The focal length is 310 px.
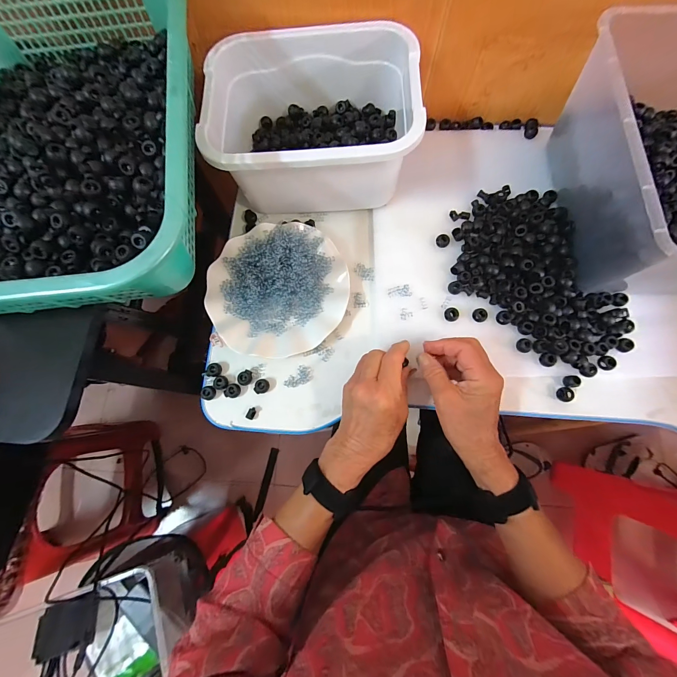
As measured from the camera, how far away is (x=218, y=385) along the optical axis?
0.384 metres

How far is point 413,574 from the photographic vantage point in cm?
31.2

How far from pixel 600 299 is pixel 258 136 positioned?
1.723ft

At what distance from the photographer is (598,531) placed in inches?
29.80

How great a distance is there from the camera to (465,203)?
0.434 meters

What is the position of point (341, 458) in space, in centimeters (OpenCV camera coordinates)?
(0.3, 12.7, 32.5)

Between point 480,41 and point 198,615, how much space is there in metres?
0.707

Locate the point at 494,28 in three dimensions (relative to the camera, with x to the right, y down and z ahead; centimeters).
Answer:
(19.0, -37.7, 37.4)

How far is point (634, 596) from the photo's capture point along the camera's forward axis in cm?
84.7

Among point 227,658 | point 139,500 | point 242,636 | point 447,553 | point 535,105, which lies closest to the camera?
point 227,658

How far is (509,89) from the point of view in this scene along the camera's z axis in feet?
1.449

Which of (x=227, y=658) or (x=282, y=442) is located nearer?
(x=227, y=658)

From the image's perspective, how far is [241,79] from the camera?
40.0 cm

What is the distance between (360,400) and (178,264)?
22.0 cm

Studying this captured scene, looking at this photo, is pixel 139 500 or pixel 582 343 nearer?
pixel 582 343

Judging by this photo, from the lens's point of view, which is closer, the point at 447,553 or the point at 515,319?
the point at 447,553

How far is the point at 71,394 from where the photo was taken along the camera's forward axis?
0.298 meters

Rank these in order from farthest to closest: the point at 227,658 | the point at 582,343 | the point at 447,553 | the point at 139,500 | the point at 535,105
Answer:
the point at 139,500
the point at 535,105
the point at 582,343
the point at 447,553
the point at 227,658

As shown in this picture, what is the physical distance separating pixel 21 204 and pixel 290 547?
0.414m

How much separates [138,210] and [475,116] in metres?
0.497

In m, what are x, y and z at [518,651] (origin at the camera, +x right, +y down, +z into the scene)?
(0.138, 0.239, 0.235)

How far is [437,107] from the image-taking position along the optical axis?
1.528 ft

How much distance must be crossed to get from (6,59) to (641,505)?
134.4 cm
